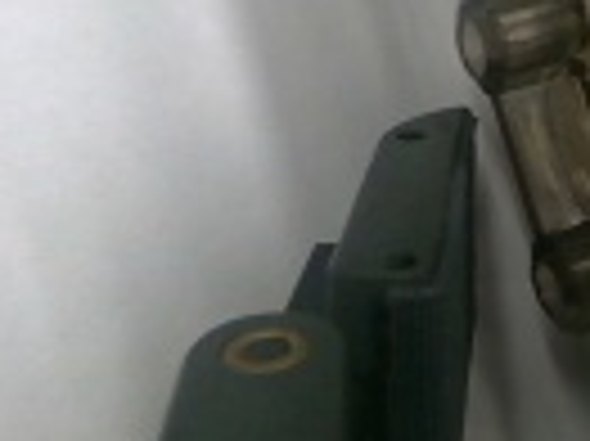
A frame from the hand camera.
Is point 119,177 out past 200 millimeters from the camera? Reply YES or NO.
NO

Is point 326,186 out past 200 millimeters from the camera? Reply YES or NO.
NO

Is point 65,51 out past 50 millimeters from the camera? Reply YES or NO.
YES

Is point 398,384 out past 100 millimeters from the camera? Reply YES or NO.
NO

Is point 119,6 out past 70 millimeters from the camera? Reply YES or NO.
YES

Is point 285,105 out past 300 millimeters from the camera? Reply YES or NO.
NO

